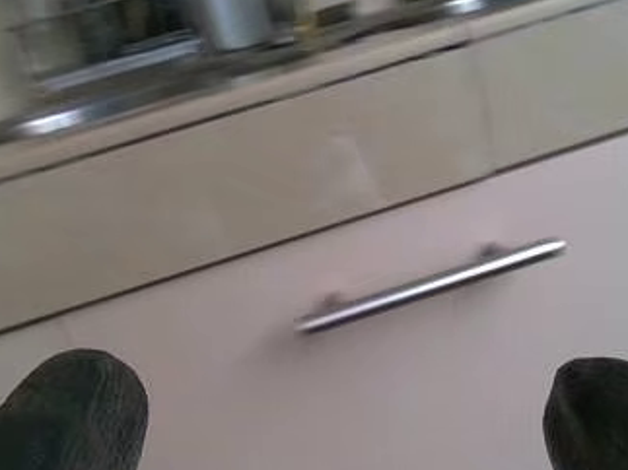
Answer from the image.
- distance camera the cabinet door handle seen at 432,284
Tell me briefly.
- The camera is 425 mm from the cabinet door handle seen at 432,284.
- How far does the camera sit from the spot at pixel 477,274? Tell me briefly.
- 426 mm or so.
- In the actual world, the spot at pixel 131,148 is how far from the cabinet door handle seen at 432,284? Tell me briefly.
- Just about 171 mm.
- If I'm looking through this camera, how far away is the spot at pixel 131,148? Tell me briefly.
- 389 mm, roughly.
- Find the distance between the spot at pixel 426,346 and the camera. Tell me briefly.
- About 458 mm.
